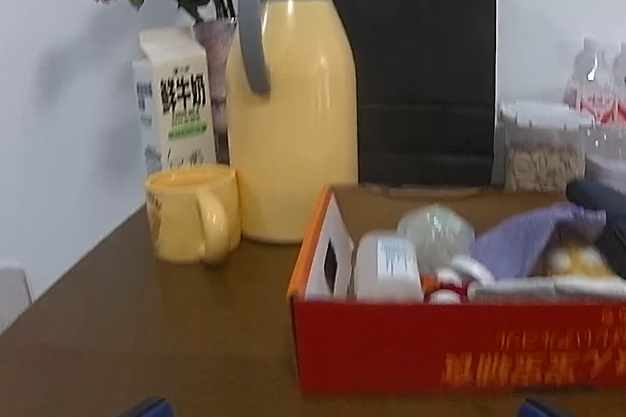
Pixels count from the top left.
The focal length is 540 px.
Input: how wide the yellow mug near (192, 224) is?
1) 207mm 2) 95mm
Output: 2
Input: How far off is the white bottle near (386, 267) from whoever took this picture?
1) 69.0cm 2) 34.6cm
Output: 2
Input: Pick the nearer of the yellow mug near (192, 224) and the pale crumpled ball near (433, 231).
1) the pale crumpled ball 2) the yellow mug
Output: 1
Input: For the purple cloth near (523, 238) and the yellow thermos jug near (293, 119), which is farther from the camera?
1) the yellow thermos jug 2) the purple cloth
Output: 1
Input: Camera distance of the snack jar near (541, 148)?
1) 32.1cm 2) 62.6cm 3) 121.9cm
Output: 2
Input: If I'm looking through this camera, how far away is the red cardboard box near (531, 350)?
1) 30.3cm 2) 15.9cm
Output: 1
